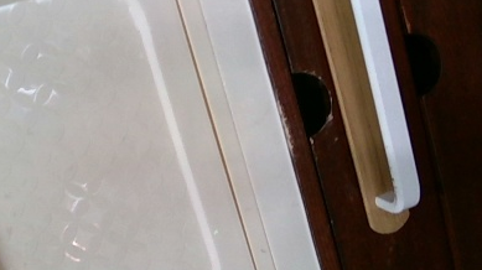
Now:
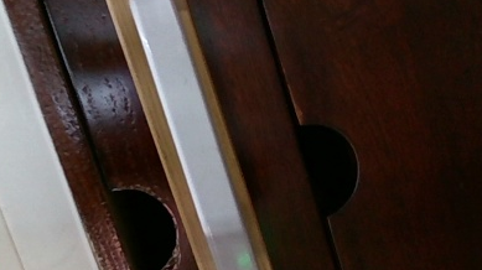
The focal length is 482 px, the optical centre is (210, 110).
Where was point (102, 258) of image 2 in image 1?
[285, 119]
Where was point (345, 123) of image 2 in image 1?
[434, 32]
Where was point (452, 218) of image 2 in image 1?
out of view
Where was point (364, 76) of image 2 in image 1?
[446, 2]
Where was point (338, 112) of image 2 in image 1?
[431, 25]
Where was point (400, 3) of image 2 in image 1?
out of view
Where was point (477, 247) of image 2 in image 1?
out of view
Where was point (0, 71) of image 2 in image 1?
out of view
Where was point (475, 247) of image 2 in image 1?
out of view
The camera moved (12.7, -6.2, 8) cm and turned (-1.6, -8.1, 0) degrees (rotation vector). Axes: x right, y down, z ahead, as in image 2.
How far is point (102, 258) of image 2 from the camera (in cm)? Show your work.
Match in image 1: (285, 119)
Lens distortion: small
Without the rotation = (285, 119) rotated by (1.6, 8.1, 0) degrees = (357, 106)
Parallax in x = 357 - 102 = 255 px
Pixels from centre = 357 - 210 = 147 px
Depth = (focal length * move right - pixels from centre * move ahead) / parallax = (482 * 12.7 - 147 * 8) / 255 = (6121.4 - 1176) / 255 = 4945.4 / 255 = 19.4 cm
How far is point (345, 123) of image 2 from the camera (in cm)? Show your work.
Match in image 1: (434, 32)
Lens distortion: small
Without the rotation = (434, 32) rotated by (1.6, 8.1, 0) degrees = (525, 11)
Parallax in x = 525 - 345 = 180 px
Pixels from centre = 525 - 210 = 315 px
Depth = (focal length * move right - pixels from centre * move ahead) / parallax = (482 * 12.7 - 315 * 8) / 180 = (6121.4 - 2520) / 180 = 3601.4 / 180 = 20.0 cm
